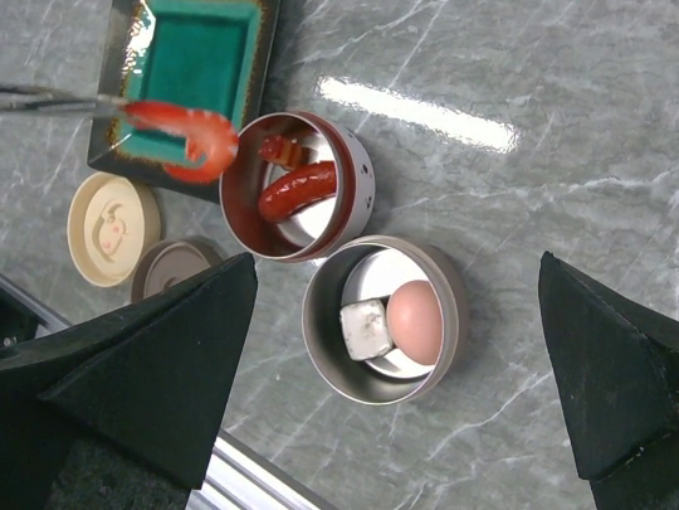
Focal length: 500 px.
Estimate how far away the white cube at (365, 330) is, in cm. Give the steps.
Actual span: about 4.2 cm
Edges: (359, 301), (372, 357)
Span in the image = sqrt((372 - 359)^2 + (357 - 301)^2) = 57 px
Depth = focal length * actual span / span in the image = 500 * 4.2 / 57 = 36.8 cm
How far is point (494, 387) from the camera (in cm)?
35.6
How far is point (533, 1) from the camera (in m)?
0.353
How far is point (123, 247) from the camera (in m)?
0.503
